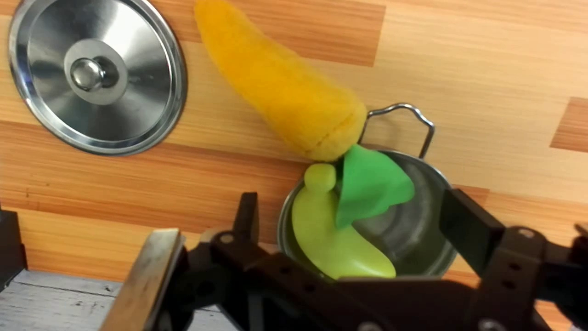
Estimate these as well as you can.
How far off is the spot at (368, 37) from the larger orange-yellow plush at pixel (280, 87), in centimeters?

5.7 centimeters

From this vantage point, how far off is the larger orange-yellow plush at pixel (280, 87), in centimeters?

16.7 centimeters

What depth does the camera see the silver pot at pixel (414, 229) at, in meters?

0.206 meters

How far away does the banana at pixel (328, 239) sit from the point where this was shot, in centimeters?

18.4 centimeters

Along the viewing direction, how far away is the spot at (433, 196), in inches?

7.7 inches

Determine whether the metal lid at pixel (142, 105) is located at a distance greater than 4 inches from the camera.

yes

